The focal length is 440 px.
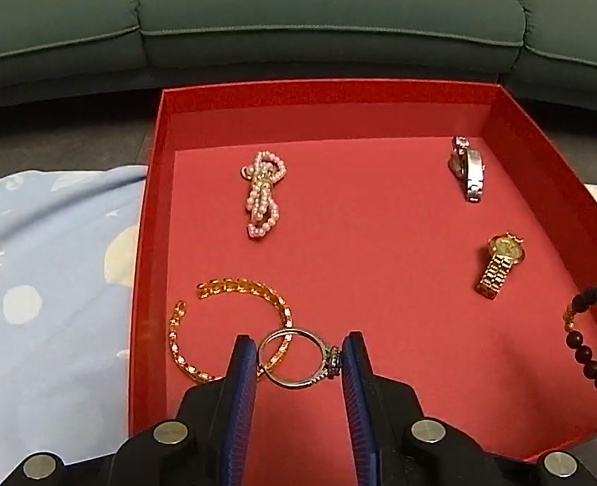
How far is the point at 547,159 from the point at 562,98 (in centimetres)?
73.7

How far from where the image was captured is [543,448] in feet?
0.544

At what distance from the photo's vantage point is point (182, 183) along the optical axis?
26.8cm

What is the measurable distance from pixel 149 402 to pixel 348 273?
123 mm

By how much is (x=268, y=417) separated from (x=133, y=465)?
11.7 cm

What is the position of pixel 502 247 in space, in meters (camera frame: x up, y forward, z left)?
(-0.003, 0.229, -0.115)

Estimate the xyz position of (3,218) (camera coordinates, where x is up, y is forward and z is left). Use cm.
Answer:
(1.6, 23.7, 19.1)

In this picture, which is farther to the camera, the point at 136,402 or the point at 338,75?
the point at 338,75

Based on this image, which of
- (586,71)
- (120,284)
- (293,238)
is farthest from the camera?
(586,71)

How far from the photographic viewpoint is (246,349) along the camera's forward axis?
0.373 feet

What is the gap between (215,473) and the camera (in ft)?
0.233

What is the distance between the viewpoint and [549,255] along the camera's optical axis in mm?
242

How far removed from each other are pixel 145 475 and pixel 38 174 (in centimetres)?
27.2

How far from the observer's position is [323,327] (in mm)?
208

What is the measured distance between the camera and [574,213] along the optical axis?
225 mm

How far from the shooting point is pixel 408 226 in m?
0.255

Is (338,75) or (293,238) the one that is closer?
(293,238)
